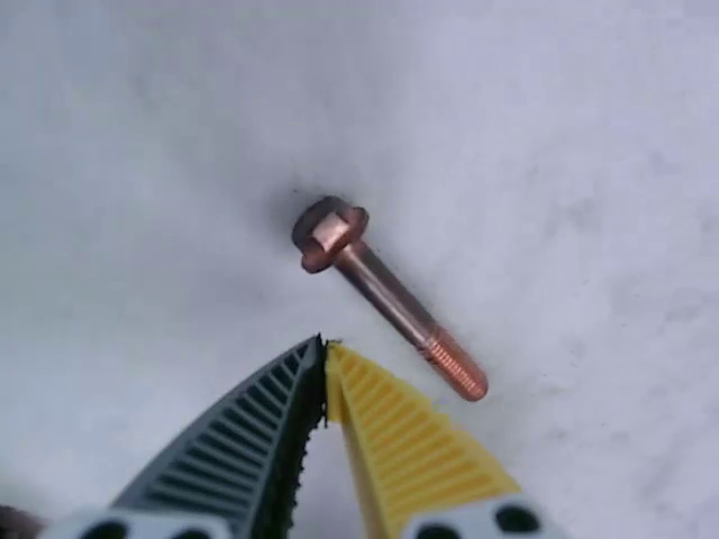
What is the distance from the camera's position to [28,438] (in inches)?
7.23

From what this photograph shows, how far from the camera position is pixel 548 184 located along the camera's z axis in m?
0.13

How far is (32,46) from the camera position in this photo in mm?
122

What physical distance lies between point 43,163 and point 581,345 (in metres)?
0.16

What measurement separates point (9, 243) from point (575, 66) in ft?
0.52

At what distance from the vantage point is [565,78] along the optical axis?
0.386ft

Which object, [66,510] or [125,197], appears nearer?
[125,197]

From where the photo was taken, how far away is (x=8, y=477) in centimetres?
19.5

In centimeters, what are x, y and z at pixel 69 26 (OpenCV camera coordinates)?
(-6.9, -5.8, 11.9)

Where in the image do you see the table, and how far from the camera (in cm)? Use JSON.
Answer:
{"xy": [561, 134], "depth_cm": 12.3}

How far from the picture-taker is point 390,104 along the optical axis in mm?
122

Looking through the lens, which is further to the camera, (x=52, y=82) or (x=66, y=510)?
(x=66, y=510)

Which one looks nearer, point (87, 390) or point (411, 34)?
point (411, 34)

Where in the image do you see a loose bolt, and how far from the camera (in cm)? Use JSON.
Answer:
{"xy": [388, 294], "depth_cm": 13.2}

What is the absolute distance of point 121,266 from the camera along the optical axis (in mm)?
148

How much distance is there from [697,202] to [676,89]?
0.097ft

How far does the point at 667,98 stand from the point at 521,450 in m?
0.11

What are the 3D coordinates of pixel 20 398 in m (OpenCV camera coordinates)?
(-0.117, 0.043, 0.175)

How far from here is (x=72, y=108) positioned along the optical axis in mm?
128
